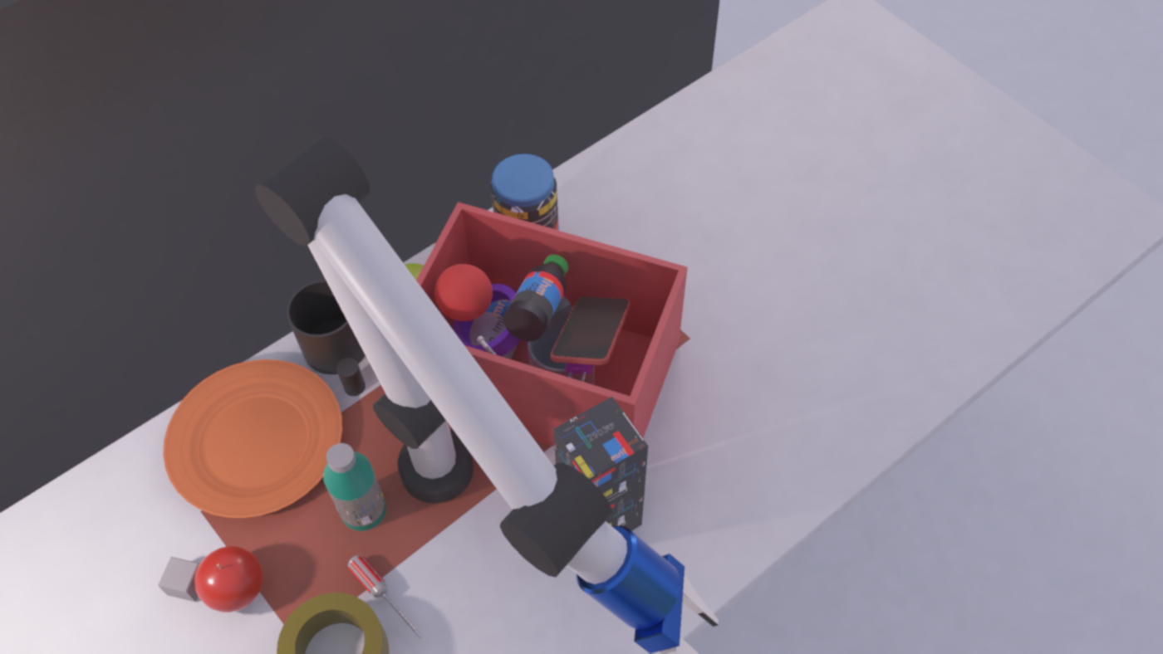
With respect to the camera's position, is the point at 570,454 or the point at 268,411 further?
the point at 268,411

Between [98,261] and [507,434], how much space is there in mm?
912

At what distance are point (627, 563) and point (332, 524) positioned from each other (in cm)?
49.0

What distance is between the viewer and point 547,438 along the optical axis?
1400 mm

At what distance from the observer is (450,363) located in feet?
3.219

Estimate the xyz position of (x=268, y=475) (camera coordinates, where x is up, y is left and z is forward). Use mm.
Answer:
(-184, 386, 1391)

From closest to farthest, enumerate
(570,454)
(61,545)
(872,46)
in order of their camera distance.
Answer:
(570,454) < (61,545) < (872,46)

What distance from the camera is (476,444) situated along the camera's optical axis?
98.1cm

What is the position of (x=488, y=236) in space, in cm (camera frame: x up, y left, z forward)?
(11.5, 11.8, 143.3)

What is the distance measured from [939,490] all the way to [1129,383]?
521 mm

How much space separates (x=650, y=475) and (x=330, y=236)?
0.569 metres

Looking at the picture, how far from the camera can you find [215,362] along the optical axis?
1939 millimetres

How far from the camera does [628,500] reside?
1.265 m

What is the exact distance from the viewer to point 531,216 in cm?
145.5

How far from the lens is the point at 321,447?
1402 millimetres

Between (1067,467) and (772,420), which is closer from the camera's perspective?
(772,420)

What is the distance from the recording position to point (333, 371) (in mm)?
1466
